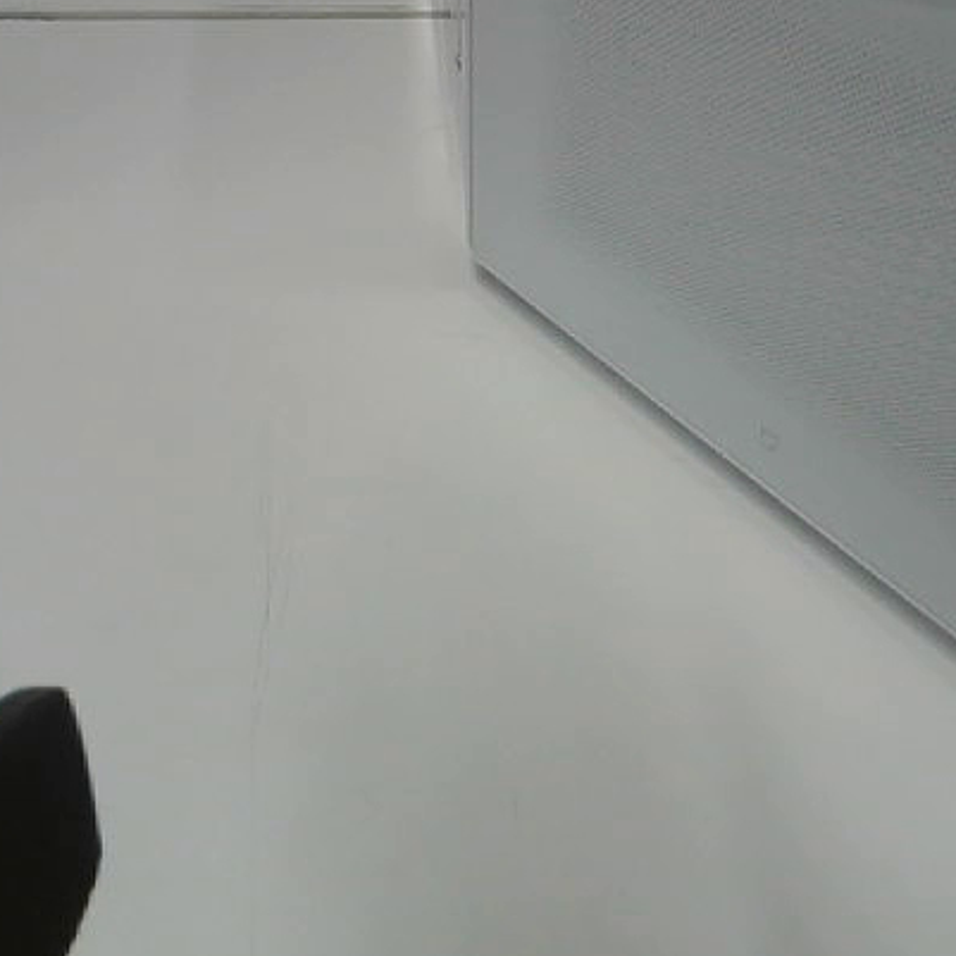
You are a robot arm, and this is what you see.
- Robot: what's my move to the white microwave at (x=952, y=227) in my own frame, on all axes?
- 10.9 cm right, 1.7 cm up and 22.5 cm forward
